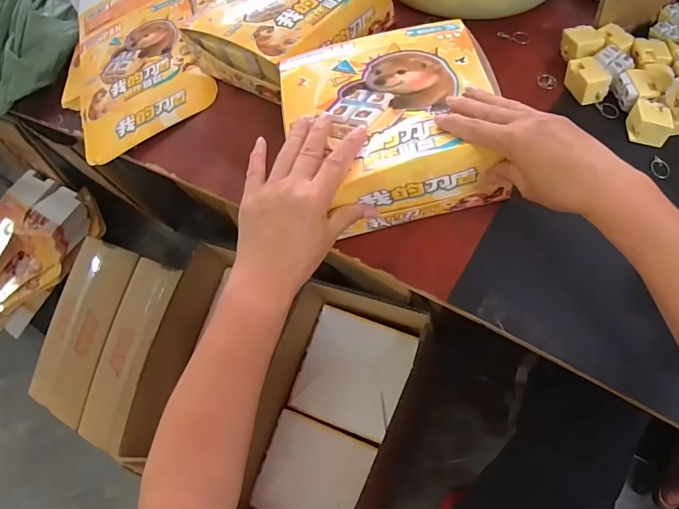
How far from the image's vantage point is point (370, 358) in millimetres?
854

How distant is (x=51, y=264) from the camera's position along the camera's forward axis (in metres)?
1.281

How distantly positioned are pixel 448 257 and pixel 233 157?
297 millimetres

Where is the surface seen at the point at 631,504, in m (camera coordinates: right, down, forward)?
(0.700, 0.587, 0.884)

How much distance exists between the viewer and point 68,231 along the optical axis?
4.326ft

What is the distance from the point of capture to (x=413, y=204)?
1.555 feet

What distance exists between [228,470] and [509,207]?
1.230ft

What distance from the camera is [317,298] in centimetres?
89.7

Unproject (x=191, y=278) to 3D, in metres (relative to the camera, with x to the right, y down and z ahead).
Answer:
(-0.283, 0.035, 0.888)

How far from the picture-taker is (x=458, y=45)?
1.559 feet

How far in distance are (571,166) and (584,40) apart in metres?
0.330

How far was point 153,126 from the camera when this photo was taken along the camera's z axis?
2.159ft

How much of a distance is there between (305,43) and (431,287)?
1.085ft

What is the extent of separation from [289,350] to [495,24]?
64.0 centimetres

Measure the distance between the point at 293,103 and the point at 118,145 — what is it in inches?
12.77

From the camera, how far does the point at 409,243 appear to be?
508mm

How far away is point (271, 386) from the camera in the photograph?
843 millimetres

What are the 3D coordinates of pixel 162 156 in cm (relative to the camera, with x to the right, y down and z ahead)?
(-25.2, -14.6, 64.1)
